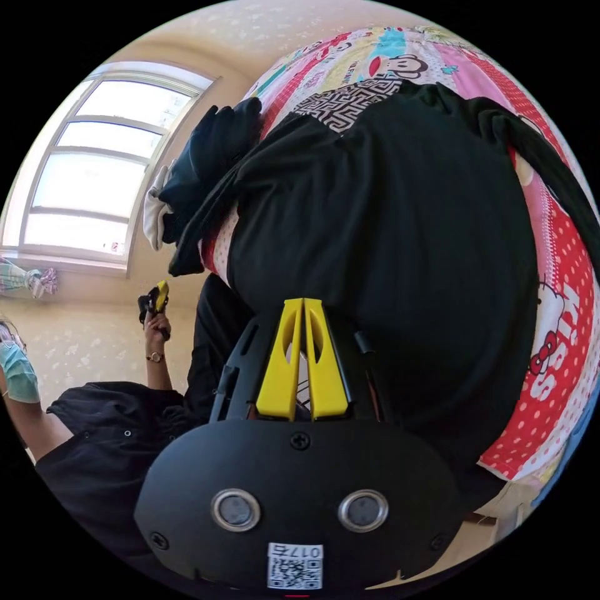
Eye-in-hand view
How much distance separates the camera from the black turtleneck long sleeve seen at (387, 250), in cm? 18.1 centimetres
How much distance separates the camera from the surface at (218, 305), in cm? 51.4 centimetres
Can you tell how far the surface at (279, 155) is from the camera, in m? 0.276 metres
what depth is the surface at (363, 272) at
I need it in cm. 19.5 centimetres
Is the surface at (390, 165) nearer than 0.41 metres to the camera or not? yes
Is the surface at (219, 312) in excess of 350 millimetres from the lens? yes
